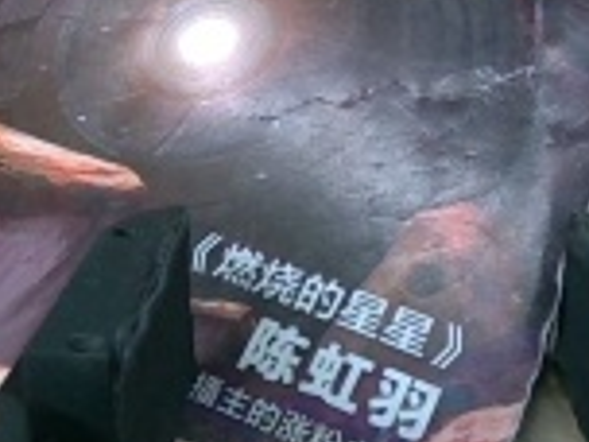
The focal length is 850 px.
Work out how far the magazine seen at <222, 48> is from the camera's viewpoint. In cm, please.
12.6

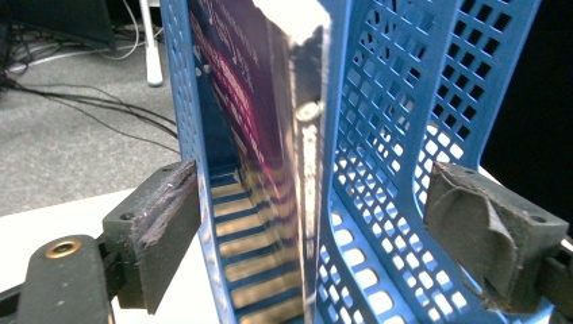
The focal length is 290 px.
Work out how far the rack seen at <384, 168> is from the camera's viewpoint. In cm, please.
27.0

